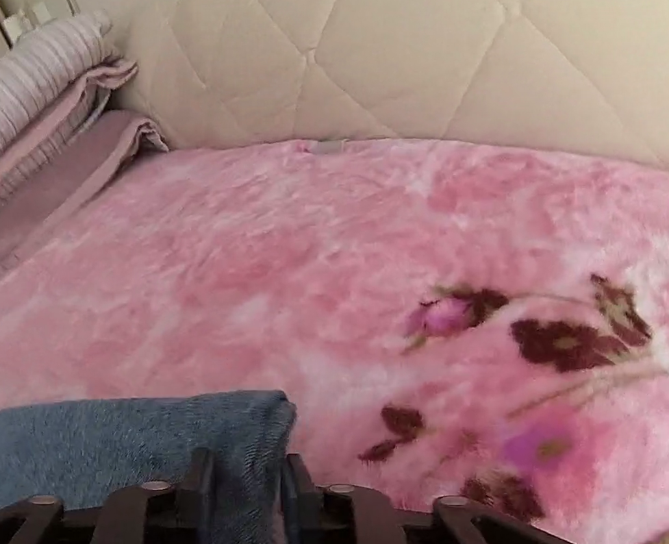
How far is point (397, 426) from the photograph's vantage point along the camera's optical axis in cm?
18.9

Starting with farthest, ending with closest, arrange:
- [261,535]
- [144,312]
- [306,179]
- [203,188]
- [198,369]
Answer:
[203,188] → [306,179] → [144,312] → [198,369] → [261,535]

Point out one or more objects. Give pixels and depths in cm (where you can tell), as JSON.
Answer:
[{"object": "cream quilted headboard", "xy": [457, 20], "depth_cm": 34.5}, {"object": "pink floral blanket", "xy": [320, 281], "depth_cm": 30.0}, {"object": "folded blue towel", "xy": [87, 451]}]

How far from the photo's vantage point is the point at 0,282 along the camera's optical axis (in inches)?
23.31

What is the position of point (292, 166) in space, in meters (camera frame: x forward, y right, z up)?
(0.496, -0.040, 0.105)

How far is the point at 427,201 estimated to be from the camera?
0.330 meters

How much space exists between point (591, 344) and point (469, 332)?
55 mm

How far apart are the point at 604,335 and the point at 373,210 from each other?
0.192 metres

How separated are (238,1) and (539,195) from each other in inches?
16.42

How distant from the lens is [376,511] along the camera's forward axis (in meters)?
0.084

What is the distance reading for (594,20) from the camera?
275 mm

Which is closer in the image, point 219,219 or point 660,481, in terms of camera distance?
point 660,481

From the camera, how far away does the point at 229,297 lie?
0.332m

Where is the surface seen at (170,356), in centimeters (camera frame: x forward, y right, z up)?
(30.3, -10.2, -5.2)

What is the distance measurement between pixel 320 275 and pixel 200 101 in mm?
455

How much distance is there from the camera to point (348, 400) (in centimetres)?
21.2

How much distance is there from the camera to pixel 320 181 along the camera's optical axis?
1.425ft

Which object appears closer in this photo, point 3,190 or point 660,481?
point 660,481
